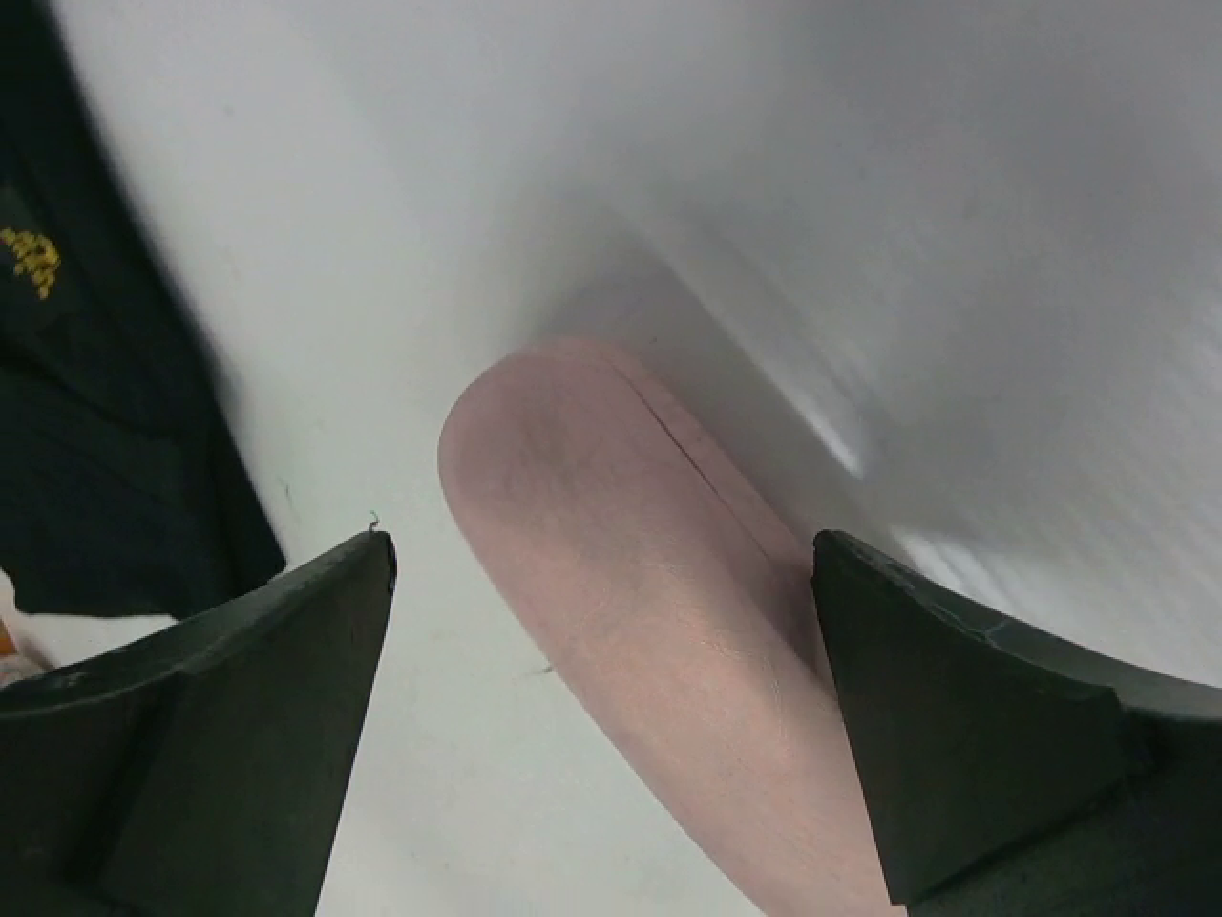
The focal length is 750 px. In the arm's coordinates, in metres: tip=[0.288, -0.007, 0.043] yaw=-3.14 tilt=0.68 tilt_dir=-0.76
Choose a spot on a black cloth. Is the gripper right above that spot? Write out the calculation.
Black cloth: at (128, 505)
Spot straight below the gripper: (601, 545)
Offset right in the picture ≈ -0.220 m
Offset up in the picture ≈ -0.059 m (measured parallel to the ground, though from here the point appears above the landing spot)
Picture right, in the arm's axes = (cos(yaw), sin(yaw)) = (cos(-3.14), sin(-3.14)) = (-1.000, -0.002)
Picture up, in the arm's axes = (-sin(yaw), cos(yaw)) = (0.002, -1.000)
Move = offset right × picture right + offset up × picture up = -0.220 × (-1.000, -0.002) + (-0.059) × (0.002, -1.000) = (0.220, 0.059) m
Target = tip + move = (0.288, -0.007) + (0.220, 0.059) = (0.508, 0.052) m
Distance to move = √(0.220² + 0.059²) = 0.228 m
Lined up (within 0.02 m)? 0.228 ≥ 0.02, so no
